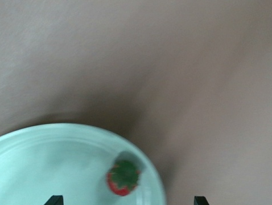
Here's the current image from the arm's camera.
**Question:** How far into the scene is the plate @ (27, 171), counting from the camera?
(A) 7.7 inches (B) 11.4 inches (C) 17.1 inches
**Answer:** (A) 7.7 inches

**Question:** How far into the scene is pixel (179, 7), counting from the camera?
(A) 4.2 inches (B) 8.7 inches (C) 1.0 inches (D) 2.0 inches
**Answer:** (B) 8.7 inches

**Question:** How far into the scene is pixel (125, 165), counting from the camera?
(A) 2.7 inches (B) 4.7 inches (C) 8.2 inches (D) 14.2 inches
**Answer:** (C) 8.2 inches

